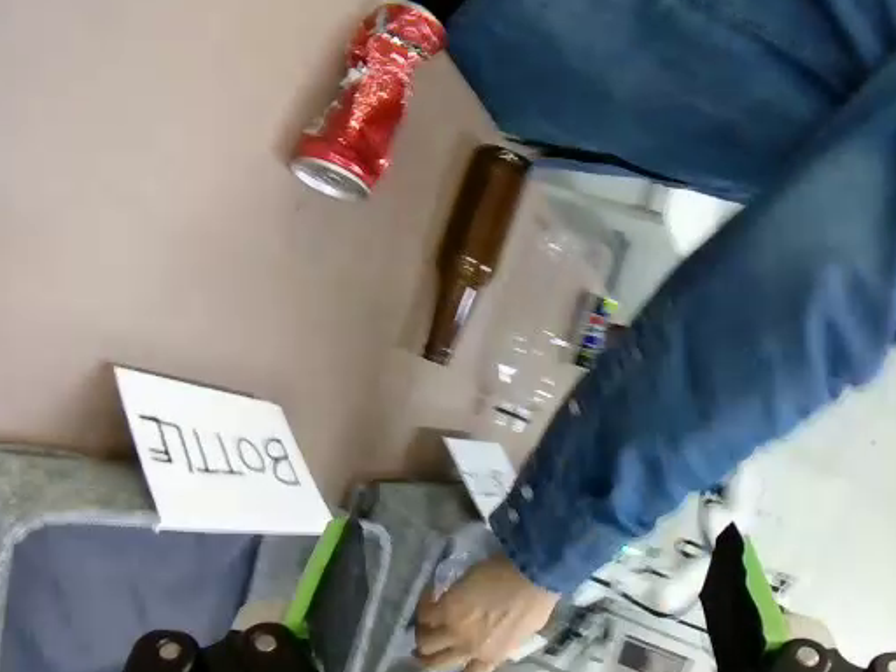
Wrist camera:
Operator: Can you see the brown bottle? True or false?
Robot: true
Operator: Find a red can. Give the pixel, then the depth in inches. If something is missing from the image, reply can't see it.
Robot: (354, 102), 13.9 in
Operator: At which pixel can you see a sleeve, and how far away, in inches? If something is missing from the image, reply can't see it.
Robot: (772, 305), 13.5 in
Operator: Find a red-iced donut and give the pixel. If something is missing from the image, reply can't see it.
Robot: can't see it
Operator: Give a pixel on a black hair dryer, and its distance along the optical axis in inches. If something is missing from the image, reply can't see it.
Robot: can't see it
